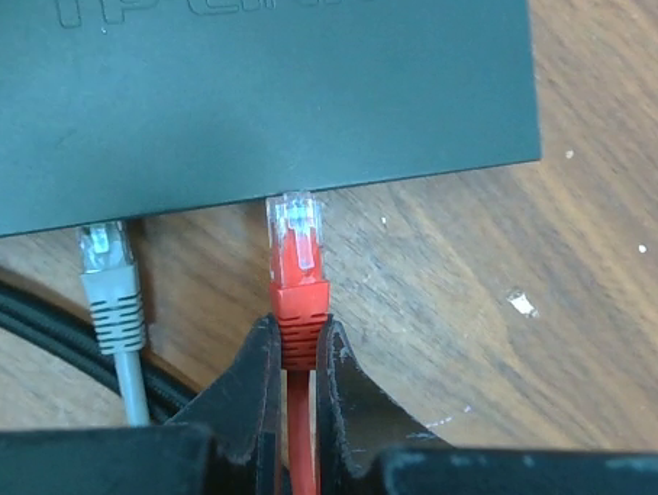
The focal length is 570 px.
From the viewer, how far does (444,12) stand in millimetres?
143

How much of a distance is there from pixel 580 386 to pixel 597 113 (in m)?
0.089

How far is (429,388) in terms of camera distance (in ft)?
0.586

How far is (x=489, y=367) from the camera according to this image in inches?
7.19

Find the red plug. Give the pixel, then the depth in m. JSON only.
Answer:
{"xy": [297, 266], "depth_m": 0.133}

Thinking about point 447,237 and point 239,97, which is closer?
point 239,97

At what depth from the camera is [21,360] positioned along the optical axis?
0.151 meters

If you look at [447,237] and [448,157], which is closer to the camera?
[448,157]

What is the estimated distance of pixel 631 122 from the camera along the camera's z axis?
0.187 metres

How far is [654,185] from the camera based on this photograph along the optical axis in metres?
0.191

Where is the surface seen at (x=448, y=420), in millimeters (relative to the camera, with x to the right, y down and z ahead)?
(38, 55, 181)

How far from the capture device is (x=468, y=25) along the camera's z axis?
0.145 meters

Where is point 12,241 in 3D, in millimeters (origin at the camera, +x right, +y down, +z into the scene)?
(-85, -2, 148)

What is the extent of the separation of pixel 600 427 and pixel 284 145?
0.475ft

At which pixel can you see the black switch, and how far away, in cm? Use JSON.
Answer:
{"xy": [192, 48], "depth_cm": 13.1}

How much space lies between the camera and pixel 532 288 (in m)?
0.184

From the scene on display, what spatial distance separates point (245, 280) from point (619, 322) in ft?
0.410

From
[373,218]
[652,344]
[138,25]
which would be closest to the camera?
[138,25]

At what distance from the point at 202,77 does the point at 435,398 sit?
117 millimetres
